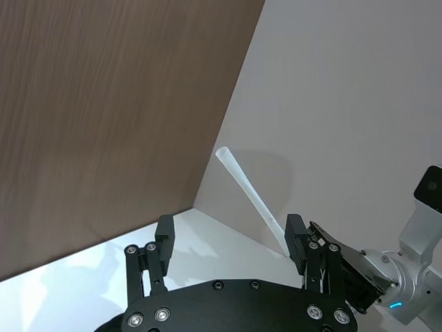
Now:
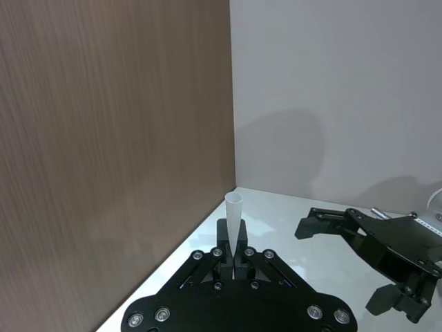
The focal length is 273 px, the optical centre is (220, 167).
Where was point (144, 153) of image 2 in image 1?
[127, 126]
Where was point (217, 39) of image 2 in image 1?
[228, 65]
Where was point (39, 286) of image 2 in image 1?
out of view
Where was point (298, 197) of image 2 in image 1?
[248, 237]
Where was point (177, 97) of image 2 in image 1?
[177, 93]
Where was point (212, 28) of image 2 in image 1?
[228, 53]
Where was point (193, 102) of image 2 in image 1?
[188, 106]
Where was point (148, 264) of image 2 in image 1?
[80, 241]
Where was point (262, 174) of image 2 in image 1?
[221, 203]
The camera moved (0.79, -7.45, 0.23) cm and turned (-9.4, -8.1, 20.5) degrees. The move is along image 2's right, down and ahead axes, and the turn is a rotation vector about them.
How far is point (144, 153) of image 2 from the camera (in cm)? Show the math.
In image 1: (127, 126)
Lens distortion: small
With the camera's turn undone = (127, 126) rotated by (9.4, 8.1, -20.5) degrees = (150, 111)
Shift in y = 111 - 153 = -42 px
Pixels from centre = 111 - 167 = -56 px
Depth = (focal length · move down - pixels from centre · move ahead) / shift = (273 · (-7.45) - (-56) · 0.23) / (-42) = (-2033.85 - (-12.88)) / (-42) = -2020.97 / (-42) = 48.1 cm
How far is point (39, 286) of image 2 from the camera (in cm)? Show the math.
In image 1: out of view, so can't triangulate
Depth ≈ 34.3 cm
